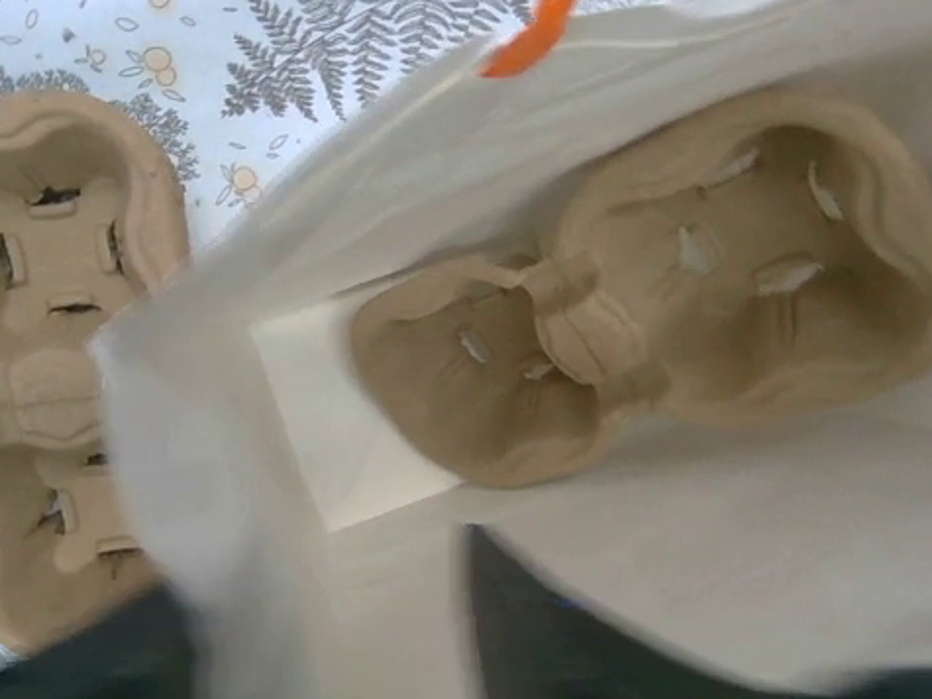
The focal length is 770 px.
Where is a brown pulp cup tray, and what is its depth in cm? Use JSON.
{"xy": [756, 264], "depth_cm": 26.3}
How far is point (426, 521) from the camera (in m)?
0.358
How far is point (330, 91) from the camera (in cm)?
33.4
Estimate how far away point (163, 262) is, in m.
0.276
